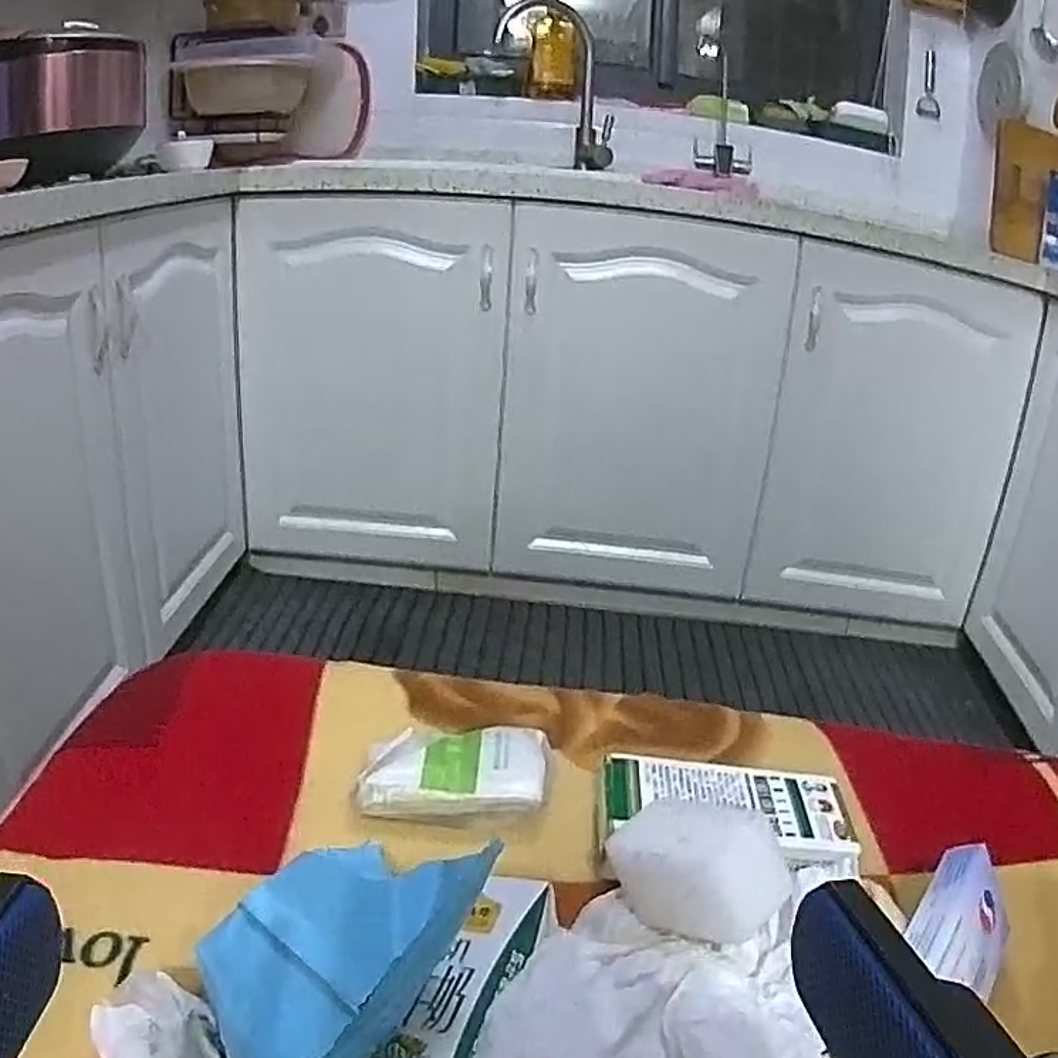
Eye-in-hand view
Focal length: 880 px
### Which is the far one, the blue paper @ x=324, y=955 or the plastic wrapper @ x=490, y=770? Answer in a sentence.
The plastic wrapper is farther.

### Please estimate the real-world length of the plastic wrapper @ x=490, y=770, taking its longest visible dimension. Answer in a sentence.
It comes to about 7.6 cm.

